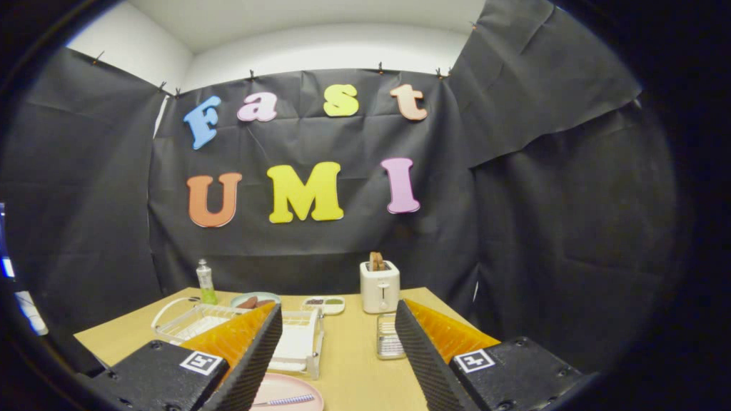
**Question:** How do point (293, 372) and point (301, 75) compare, which is closer to the camera?
**Answer:** point (293, 372)

**Question:** How do point (392, 100) and point (226, 159) compare, which is closer to the camera?
**Answer:** point (226, 159)

**Question:** Could you check if point (302, 183) is closer to the camera than 0.46 m? (yes/no)
**Answer:** no

**Question:** What's the depth of point (148, 212) in this frame? In m, please.
**Answer:** about 0.823 m

